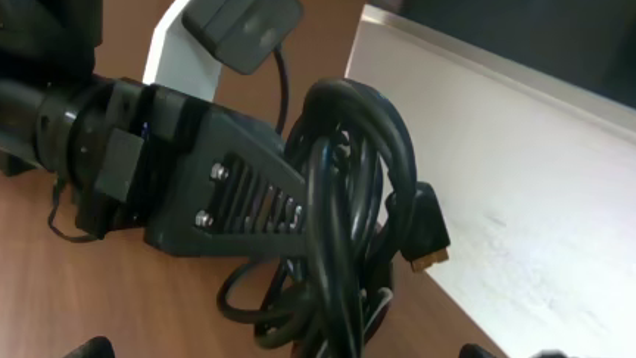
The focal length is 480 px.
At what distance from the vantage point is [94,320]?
23.73 inches

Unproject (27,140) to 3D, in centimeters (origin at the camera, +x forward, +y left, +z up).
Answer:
(22.4, 14.1, 1.9)

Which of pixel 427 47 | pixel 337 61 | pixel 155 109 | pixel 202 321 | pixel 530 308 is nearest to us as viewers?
pixel 155 109

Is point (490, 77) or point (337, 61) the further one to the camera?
point (337, 61)

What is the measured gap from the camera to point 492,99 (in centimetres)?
78.5

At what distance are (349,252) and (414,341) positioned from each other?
2.143 ft

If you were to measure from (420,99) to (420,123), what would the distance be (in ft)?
0.147

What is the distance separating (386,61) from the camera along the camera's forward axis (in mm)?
1022

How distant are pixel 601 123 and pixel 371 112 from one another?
1.961ft

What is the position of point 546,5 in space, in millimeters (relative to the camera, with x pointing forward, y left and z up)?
(817, -376, 286)

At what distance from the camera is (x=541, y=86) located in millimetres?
724

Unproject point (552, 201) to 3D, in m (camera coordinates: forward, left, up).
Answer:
(0.693, -0.331, -0.032)

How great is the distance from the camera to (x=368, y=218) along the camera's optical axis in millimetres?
154

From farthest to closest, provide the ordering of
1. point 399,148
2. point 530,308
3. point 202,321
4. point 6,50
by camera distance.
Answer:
point 530,308
point 202,321
point 6,50
point 399,148

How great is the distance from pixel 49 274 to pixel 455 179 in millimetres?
665

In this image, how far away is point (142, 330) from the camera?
0.608m

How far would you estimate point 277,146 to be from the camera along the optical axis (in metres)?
0.215

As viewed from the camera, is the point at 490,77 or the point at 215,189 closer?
the point at 215,189

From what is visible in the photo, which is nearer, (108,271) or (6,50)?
(6,50)

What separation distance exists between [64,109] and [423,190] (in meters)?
0.166

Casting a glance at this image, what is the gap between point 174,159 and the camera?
20.0 centimetres

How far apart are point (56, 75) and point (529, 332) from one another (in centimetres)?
71.4

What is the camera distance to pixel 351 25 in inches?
42.49
